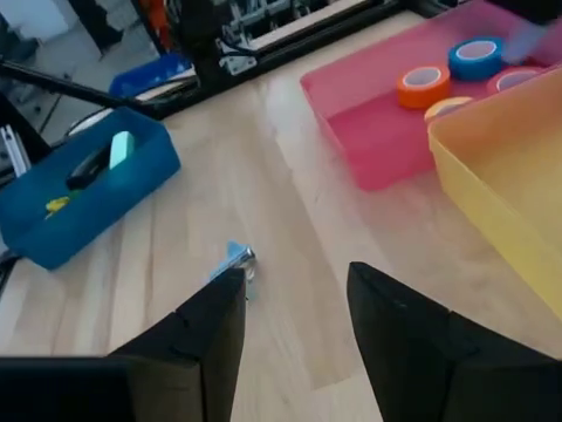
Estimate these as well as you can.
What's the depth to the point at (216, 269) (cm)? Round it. 40
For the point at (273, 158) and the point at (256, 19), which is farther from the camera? point at (256, 19)
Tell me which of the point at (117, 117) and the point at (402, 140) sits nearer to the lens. point at (402, 140)
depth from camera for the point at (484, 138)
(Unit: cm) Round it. 37
